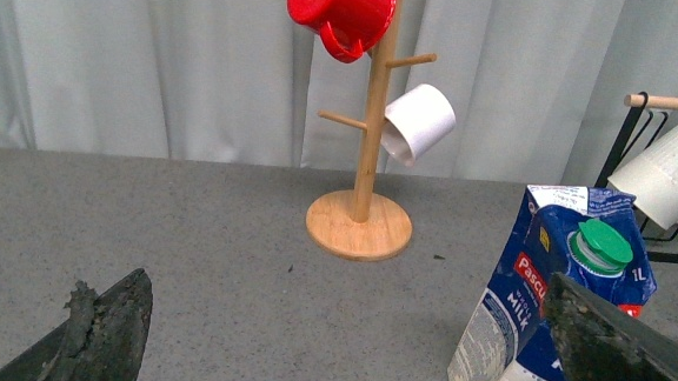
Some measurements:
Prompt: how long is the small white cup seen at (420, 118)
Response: 9.5 centimetres.

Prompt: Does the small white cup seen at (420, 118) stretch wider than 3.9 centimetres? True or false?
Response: True.

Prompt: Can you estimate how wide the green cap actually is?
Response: 3.2 centimetres.

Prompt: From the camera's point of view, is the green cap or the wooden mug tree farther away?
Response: The wooden mug tree.

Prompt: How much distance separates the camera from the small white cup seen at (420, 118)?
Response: 50.0 centimetres.

